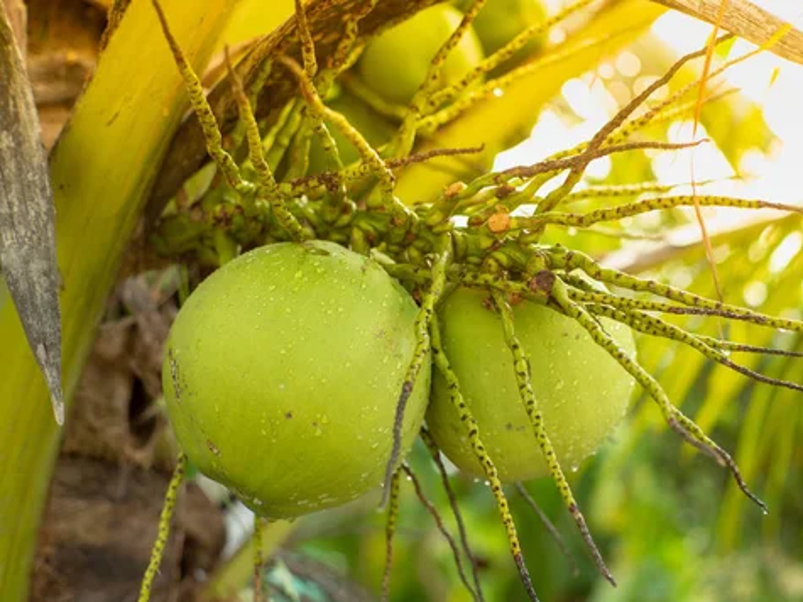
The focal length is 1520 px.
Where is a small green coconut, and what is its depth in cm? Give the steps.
Position in the image: (291, 377)
Edges: (257, 513), (325, 242)
Size in the image = sqrt((325 - 257)^2 + (513 - 242)^2) = 279 px
True size: about 18.1 cm
Distance from the camera = focal length * true size / size in the image = 1520 * 18.1 / 279 = 98.6 cm
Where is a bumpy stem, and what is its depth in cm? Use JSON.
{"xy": [668, 205], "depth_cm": 99.6}
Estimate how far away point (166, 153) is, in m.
1.136
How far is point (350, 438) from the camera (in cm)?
98.4
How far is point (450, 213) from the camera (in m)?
1.061
